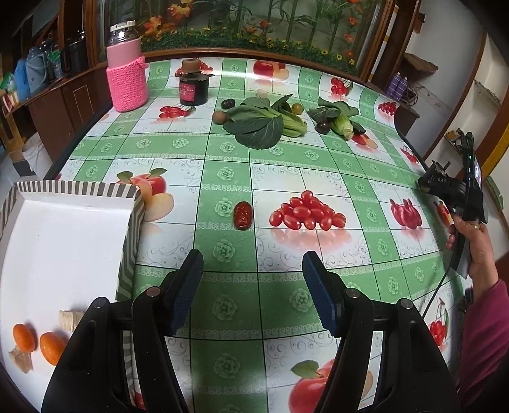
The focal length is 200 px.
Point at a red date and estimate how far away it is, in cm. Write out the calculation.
Pixel: (243, 215)
Opposite edges: (243, 201), (243, 230)
Size in pixels = 230 - 201 = 29 px
True size ~ 2.8 cm
Depth = focal length * true size / size in pixels = 200 * 2.8 / 29 = 19.3 cm
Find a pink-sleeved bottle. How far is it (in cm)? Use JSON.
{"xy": [126, 70], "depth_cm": 22.5}
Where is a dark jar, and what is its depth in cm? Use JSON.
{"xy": [193, 85], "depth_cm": 29.2}
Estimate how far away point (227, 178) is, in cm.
23.0
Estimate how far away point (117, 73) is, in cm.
22.2
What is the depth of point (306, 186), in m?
0.243
